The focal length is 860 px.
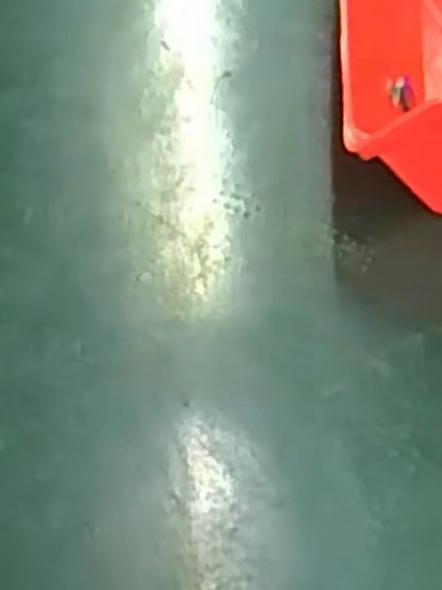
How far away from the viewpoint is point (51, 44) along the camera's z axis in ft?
0.956

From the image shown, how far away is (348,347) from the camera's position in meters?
0.251

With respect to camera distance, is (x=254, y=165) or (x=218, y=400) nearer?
(x=218, y=400)

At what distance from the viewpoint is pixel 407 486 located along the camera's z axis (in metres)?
0.233

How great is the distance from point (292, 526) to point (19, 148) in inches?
5.70

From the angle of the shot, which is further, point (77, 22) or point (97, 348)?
point (77, 22)

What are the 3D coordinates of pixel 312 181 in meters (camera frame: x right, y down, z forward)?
(0.029, -0.035, 0.272)

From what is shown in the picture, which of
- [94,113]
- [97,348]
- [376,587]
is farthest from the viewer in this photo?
[94,113]

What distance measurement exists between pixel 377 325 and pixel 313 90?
84 millimetres

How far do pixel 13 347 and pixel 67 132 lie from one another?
0.241ft

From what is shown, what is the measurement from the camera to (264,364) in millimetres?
245

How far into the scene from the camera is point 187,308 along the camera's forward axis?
0.253 m

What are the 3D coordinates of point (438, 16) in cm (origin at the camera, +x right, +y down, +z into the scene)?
(7.3, -9.2, 29.2)

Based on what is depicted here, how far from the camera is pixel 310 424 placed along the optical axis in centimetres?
23.9

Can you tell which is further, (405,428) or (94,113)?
(94,113)

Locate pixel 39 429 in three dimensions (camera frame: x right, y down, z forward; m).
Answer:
(-0.050, 0.038, 0.237)

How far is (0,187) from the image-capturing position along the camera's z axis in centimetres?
26.9

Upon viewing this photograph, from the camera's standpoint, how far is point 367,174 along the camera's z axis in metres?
0.273

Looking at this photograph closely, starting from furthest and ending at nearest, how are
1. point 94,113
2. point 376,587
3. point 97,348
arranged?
point 94,113
point 97,348
point 376,587

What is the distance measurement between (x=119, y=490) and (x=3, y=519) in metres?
0.032

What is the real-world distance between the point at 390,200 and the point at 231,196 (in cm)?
5.0

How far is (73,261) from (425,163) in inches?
4.16

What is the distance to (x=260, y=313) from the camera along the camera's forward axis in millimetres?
253
